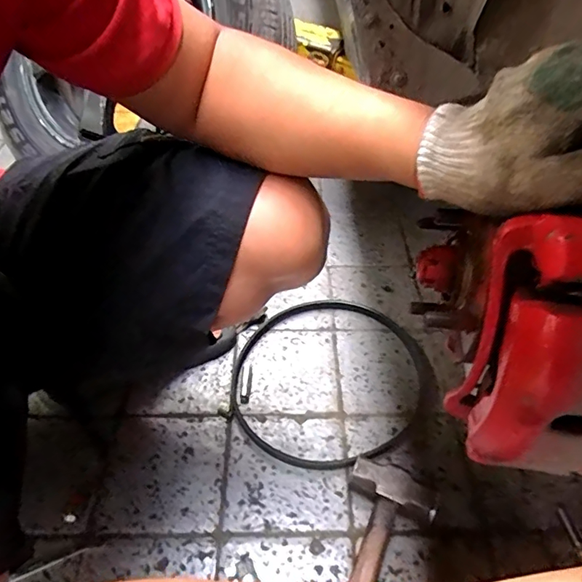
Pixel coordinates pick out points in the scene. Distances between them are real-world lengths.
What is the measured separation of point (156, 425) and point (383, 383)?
0.33 m

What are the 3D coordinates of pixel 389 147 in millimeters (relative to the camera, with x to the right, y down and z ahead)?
(63, -92, 304)

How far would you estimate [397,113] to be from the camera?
31.2cm

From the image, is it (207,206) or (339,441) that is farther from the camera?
(339,441)

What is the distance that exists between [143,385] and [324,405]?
25.8 cm

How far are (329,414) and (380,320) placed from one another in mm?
196

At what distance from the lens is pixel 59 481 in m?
0.58

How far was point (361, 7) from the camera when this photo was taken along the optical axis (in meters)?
0.55

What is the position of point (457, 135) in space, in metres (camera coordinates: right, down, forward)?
(0.097, -0.091, 0.276)

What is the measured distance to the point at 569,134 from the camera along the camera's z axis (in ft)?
0.75

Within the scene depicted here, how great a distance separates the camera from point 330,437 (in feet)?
2.09

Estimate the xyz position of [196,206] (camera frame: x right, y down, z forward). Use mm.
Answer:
(-76, -68, 378)

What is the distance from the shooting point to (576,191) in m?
0.23

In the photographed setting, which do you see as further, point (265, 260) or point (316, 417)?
point (316, 417)

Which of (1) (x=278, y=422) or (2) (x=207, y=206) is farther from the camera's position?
(1) (x=278, y=422)

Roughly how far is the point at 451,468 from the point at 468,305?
37.0cm

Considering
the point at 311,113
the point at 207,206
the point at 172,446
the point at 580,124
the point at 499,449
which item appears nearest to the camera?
the point at 580,124

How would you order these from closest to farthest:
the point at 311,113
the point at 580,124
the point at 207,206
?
1. the point at 580,124
2. the point at 311,113
3. the point at 207,206

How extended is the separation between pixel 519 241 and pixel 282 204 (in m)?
0.19

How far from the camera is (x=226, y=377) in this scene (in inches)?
27.63

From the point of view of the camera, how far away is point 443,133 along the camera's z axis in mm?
285

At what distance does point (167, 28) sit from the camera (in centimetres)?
31.2

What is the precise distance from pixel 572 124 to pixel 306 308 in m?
0.59
